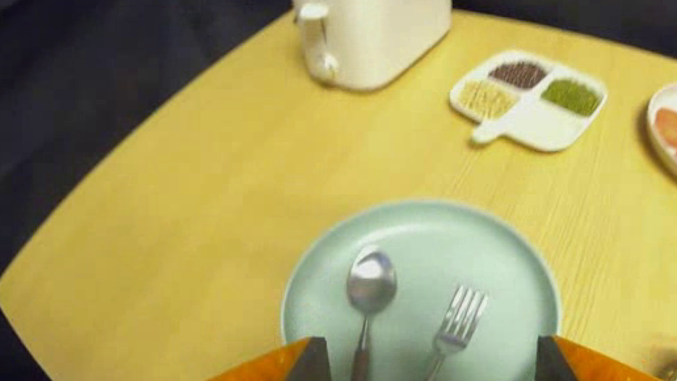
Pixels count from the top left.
Query: Which is the far one, the spoon near (362,331) or the white toaster near (373,12)? Use a full sentence.
Result: Comparing the spoon near (362,331) with the white toaster near (373,12), the object at greater depth is the white toaster.
Query: Would you say the pale green plate near (484,248) lies more than 0.78 metres from where the camera is? Return a boolean.
Result: false
Query: I'd like the distance from the camera to the fork near (432,380). A rough figure will do. Use a full sentence.
Result: The fork near (432,380) is at a depth of 0.27 metres.
Query: Tell me the distance between the fork near (432,380) and the spoon near (362,331). A rough figure will do. Use a full sentence.
Result: The Euclidean distance from the fork near (432,380) to the spoon near (362,331) measures 0.07 metres.
Query: What is the direct line distance between the white toaster near (373,12) and the pale green plate near (484,248)? A rough figure will do. Use a full sentence.
Result: The vector from the white toaster near (373,12) to the pale green plate near (484,248) has a length of 0.31 metres.
Query: Under 0.3 metres from the camera, the spot at (180,293)? Return a boolean.
Result: false
Query: Which is closer to where the photo was taken from, the spot at (188,255) or the spot at (591,201)? Use a full sentence.
Result: Looking at the spot at (188,255) and the spot at (591,201), what sits nearer the lens is the spot at (591,201).
Query: Find the distance between the spot at (566,47) and the camera. A rough figure will do. Use a full sentence.
Result: The camera is separated from the spot at (566,47) by 0.55 metres.
